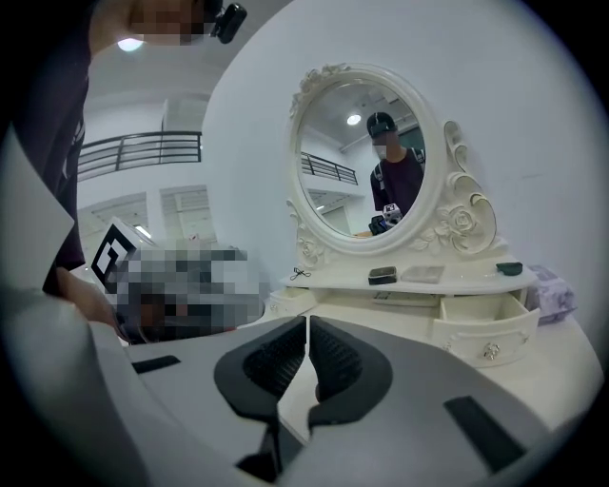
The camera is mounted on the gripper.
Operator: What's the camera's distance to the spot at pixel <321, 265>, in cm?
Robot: Estimated at 57.1 cm.
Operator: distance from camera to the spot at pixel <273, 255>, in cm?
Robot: Somewhere near 84.6 cm.
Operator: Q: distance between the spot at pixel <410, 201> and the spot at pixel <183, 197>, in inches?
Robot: I'd say 131.5 in.
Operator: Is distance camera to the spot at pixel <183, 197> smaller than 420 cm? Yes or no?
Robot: Yes
